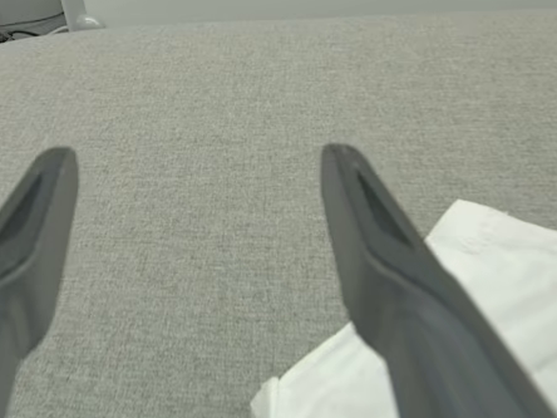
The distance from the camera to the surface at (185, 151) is 285 mm.
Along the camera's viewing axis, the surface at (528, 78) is 319 mm out.
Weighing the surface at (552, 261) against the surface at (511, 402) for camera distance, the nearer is the surface at (511, 402).
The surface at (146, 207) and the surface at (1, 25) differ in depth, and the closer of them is the surface at (146, 207).
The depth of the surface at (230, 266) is 234 mm.
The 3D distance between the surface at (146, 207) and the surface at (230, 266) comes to 50 mm.
